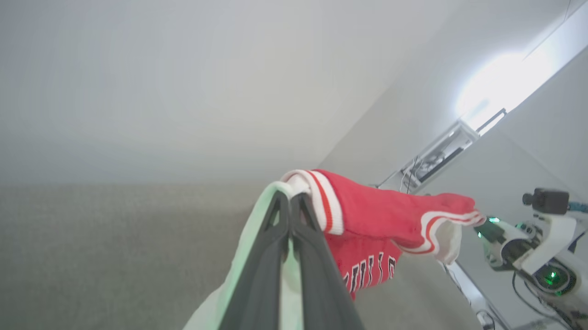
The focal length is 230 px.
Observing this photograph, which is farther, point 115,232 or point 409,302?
point 409,302

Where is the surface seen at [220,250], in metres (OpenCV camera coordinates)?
(-0.083, 0.106, 0.260)

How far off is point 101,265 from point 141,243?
36mm

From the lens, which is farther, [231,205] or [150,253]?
[231,205]

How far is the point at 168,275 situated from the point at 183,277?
0.046 ft

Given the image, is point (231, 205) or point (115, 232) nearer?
point (115, 232)

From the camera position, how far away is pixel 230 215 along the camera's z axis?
309 millimetres

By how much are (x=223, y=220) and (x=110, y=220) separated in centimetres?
12.0

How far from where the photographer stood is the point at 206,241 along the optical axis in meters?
0.26

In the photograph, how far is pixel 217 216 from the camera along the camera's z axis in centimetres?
29.7

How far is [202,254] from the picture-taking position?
0.808 feet

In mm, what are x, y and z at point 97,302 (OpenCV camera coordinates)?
(-154, 114, 172)

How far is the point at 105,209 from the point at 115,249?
0.05m

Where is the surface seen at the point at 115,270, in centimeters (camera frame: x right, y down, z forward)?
(-15.6, 9.8, 19.4)

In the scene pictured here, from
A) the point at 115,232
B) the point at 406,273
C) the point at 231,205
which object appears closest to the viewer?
the point at 115,232

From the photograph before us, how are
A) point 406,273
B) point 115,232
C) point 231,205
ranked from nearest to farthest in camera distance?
1. point 115,232
2. point 231,205
3. point 406,273

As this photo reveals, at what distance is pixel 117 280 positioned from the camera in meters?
0.19

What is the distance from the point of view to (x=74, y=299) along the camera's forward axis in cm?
16.5

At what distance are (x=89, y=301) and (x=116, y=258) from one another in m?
0.04

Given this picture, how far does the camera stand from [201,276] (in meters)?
0.23

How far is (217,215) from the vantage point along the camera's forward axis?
29.8 cm

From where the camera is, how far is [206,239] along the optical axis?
10.34 inches

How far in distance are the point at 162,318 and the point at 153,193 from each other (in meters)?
0.14
